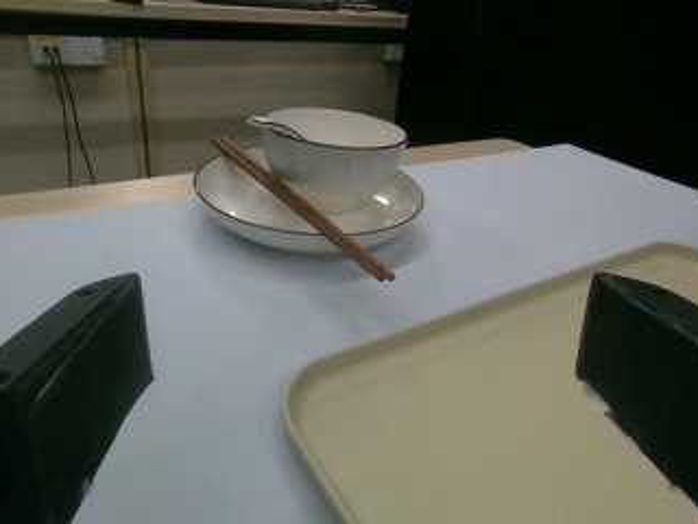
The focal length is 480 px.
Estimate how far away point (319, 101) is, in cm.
176.8
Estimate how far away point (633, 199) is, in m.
0.503
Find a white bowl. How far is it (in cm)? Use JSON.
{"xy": [341, 164], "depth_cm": 33.7}
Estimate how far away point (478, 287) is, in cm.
33.1
